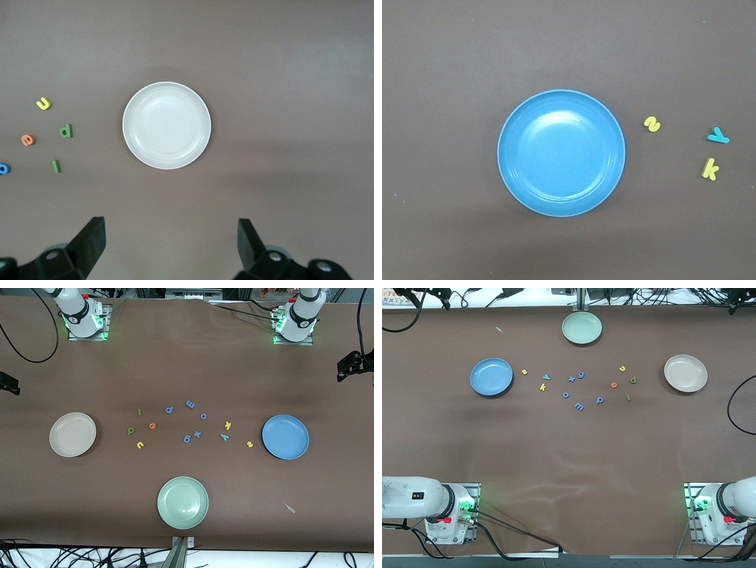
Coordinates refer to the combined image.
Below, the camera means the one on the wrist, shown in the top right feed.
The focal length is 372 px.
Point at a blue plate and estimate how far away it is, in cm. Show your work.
Position in the image: (561, 153)
Edges: (497, 154), (625, 154)
Span in the image = 625 - 497 = 128 px
Physical span ≈ 19.7 cm
Depth = focal length · physical span / span in the image = 372 · 19.7 / 128 = 57.3 cm
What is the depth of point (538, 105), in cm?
57.0
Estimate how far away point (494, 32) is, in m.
0.57
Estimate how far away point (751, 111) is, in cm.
59.1
